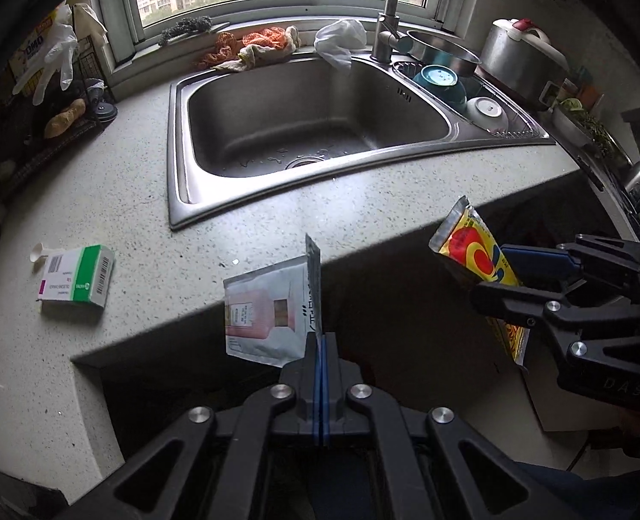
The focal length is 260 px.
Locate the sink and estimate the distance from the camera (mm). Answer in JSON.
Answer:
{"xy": [316, 112], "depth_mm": 565}

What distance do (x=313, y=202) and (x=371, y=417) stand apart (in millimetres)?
201

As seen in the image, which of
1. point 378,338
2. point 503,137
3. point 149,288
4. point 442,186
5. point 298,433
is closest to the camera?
point 298,433

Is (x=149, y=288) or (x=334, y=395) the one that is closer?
(x=334, y=395)

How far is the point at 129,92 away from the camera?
37.9cm

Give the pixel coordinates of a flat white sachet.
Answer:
[268,311]

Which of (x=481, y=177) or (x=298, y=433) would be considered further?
(x=481, y=177)

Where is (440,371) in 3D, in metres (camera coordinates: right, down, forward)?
(0.465, 0.424, 0.867)

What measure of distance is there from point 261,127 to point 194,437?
614 millimetres

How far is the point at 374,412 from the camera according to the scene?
65 millimetres

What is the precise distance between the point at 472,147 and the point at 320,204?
25.6 cm

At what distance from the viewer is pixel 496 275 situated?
0.124m

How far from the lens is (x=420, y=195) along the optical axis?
25.2 cm

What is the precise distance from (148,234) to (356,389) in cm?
23.8

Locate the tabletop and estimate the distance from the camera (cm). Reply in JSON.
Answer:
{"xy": [272, 215], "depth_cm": 23.0}

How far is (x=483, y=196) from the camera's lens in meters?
0.263

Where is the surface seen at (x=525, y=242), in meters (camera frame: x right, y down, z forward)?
(0.802, -0.078, 0.791)

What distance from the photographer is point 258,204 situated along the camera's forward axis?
23.5cm

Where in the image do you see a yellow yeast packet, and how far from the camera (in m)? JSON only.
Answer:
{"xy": [470, 254], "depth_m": 0.120}

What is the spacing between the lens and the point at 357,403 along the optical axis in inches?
2.78

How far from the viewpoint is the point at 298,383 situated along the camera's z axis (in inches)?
3.33
